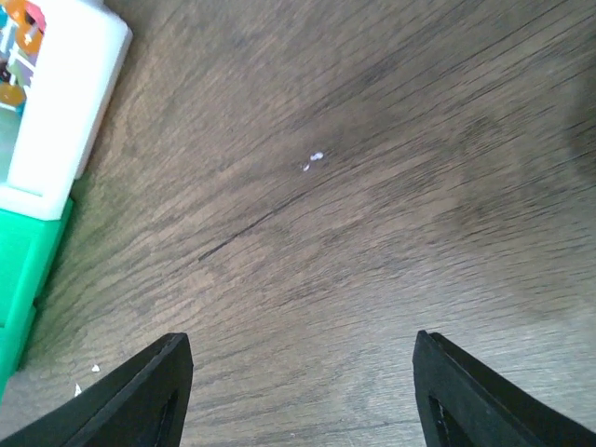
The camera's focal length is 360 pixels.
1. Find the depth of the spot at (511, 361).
4.9 in
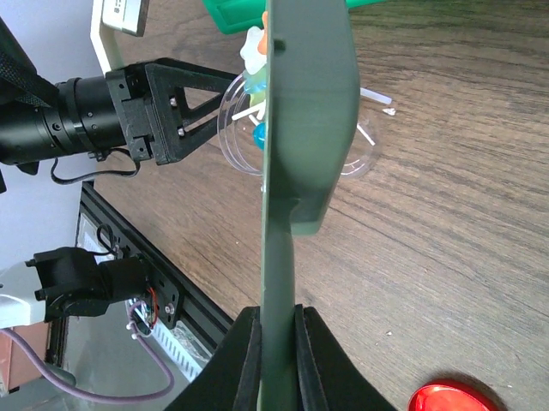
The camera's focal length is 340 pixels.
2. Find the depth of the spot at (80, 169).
27.1 in
